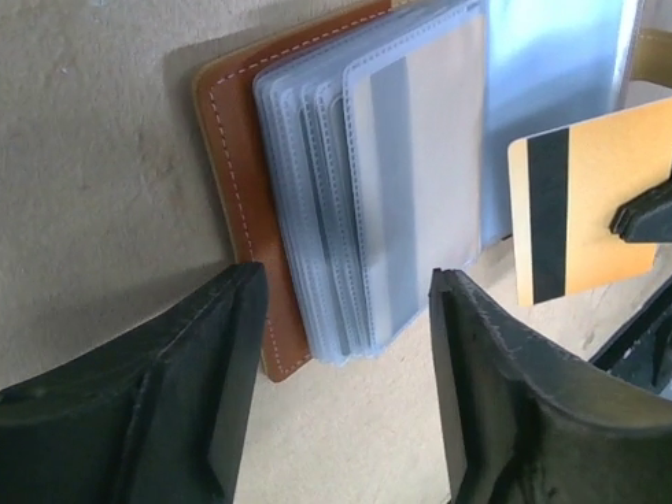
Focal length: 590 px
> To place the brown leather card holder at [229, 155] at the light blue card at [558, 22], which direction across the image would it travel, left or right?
right
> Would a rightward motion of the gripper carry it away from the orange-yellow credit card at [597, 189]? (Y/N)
N
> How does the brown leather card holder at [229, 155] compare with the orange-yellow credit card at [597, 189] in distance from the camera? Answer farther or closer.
closer
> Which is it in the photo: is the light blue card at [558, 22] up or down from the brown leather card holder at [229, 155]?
up
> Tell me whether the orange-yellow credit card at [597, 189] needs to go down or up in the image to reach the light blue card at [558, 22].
up
